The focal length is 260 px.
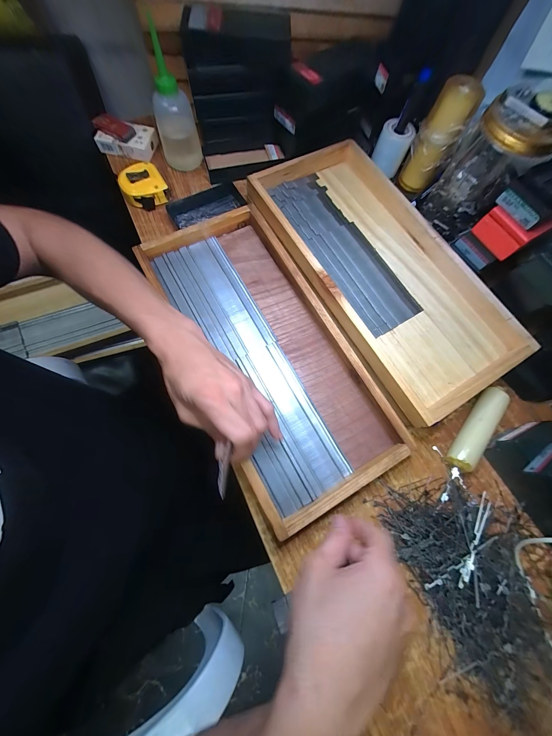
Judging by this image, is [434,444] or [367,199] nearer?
[434,444]

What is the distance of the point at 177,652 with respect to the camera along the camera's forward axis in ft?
2.733

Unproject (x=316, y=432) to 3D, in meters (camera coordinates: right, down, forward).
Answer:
(0.053, 0.085, 0.340)

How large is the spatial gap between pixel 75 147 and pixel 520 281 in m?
0.751

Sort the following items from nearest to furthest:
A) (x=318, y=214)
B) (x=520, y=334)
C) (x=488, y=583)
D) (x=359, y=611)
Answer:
(x=359, y=611)
(x=488, y=583)
(x=520, y=334)
(x=318, y=214)

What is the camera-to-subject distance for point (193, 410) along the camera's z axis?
0.811 ft

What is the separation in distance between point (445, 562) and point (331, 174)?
0.588 metres

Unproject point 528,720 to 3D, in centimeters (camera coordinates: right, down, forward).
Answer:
(26.7, 37.4, 27.2)

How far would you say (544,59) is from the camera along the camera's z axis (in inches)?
13.07

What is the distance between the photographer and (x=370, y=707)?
0.494 ft

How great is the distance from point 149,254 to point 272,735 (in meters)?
0.487

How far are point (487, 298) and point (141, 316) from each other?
441 mm

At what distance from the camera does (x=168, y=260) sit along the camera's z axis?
0.400 meters

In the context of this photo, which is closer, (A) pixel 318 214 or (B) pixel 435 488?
(B) pixel 435 488

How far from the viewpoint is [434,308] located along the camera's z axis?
1.232ft

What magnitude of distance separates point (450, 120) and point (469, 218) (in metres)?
0.133

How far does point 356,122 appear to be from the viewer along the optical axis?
46.4 centimetres

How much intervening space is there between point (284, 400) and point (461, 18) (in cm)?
55.8

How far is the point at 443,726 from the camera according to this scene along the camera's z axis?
0.878 feet

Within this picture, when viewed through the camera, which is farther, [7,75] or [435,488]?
[7,75]

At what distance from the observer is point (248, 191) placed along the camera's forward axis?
419mm

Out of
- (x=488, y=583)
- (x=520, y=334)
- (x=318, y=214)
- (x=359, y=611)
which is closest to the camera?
(x=359, y=611)

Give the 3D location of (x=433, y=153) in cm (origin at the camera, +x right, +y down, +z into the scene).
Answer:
(24.6, -33.6, 40.2)
